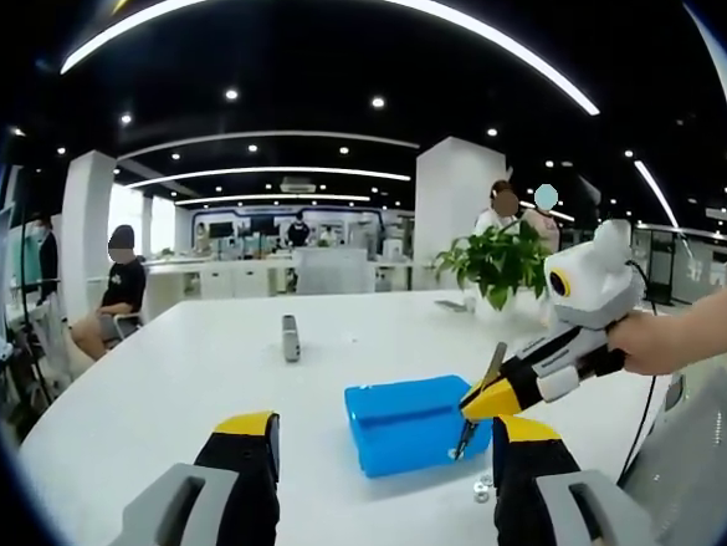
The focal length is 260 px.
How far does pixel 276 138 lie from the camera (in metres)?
3.537

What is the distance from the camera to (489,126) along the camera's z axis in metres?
2.676

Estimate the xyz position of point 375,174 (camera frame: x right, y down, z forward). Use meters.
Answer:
(0.213, -1.906, 4.850)

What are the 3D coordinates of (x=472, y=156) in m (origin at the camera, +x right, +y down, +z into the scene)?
(1.344, -1.507, 2.889)

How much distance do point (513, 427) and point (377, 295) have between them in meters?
1.100

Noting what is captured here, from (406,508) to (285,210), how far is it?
5.420m

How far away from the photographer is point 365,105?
268.7 centimetres

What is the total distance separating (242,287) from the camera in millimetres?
2427

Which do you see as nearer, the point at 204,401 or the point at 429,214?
the point at 204,401

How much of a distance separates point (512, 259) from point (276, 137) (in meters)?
3.917

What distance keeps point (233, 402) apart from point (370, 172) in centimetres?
498.5

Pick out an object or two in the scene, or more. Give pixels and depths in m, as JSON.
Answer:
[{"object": "tweezers", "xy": [493, 363], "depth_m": 0.196}]

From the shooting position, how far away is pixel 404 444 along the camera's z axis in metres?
0.211

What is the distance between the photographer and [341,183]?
498.9 centimetres

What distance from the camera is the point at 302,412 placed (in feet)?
1.105

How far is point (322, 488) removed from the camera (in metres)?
0.200

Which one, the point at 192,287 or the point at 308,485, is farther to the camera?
the point at 192,287

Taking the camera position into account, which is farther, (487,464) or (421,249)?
(421,249)
